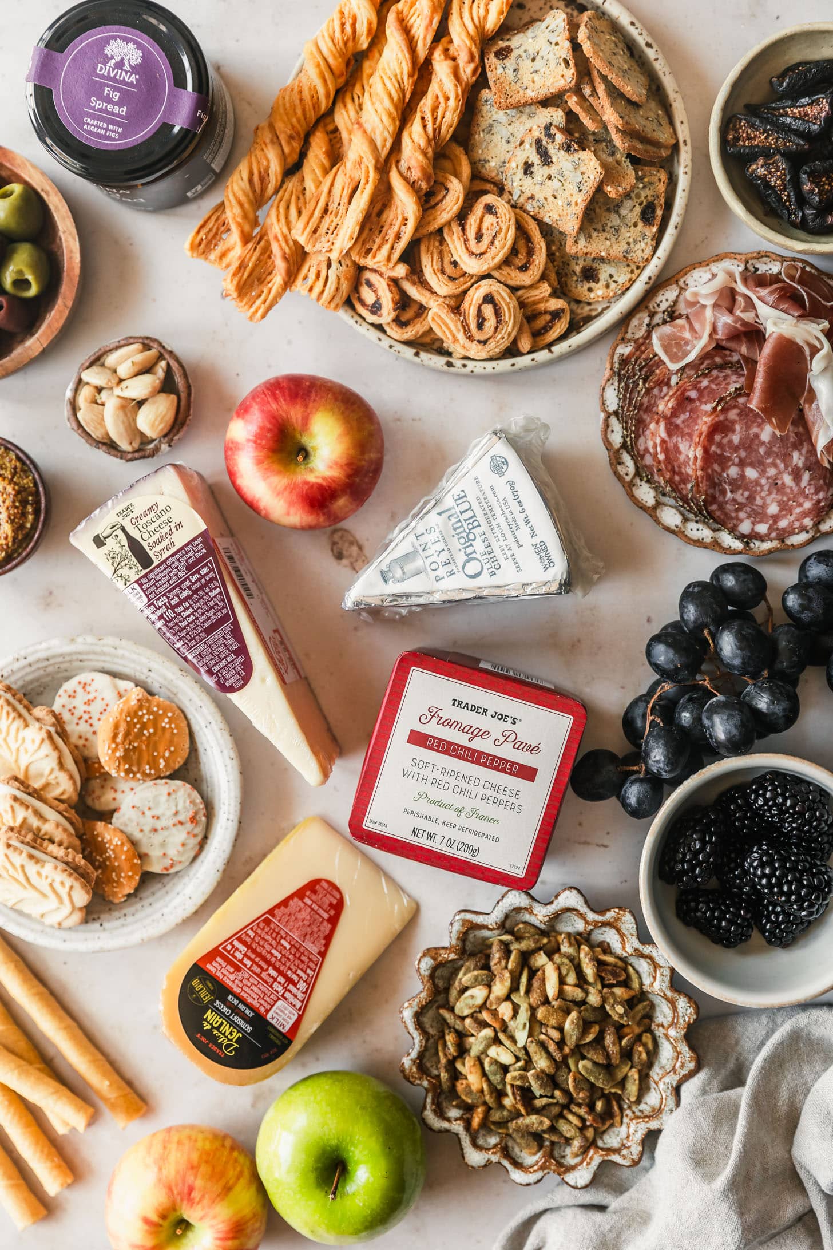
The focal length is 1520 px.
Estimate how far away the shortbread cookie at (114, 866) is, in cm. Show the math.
Endpoints: (93, 820), (118, 902)
True size ≈ 4.1 cm
Size in pixels = sqrt((118 - 93)^2 + (902 - 820)^2) = 86 px
Depth = focal length * true size / size in pixels = 1520 * 4.1 / 86 = 72.5 cm
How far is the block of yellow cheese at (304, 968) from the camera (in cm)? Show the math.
Endpoints: (364, 853), (189, 1059)
True size ≈ 12.6 cm
Size in pixels = sqrt((364 - 189)^2 + (1059 - 853)^2) = 270 px
Depth = focal length * true size / size in pixels = 1520 * 12.6 / 270 = 70.9 cm
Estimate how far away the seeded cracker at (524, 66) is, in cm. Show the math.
Endpoints: (486, 69), (572, 49)
True size ≈ 3.8 cm
Size in pixels = sqrt((572 - 486)^2 + (69 - 49)^2) = 88 px
Depth = focal length * true size / size in pixels = 1520 * 3.8 / 88 = 65.6 cm
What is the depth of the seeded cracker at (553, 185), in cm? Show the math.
Endpoints: (511, 154), (592, 196)
True size ≈ 3.9 cm
Size in pixels = sqrt((592 - 511)^2 + (196 - 154)^2) = 91 px
Depth = focal length * true size / size in pixels = 1520 * 3.9 / 91 = 65.1 cm
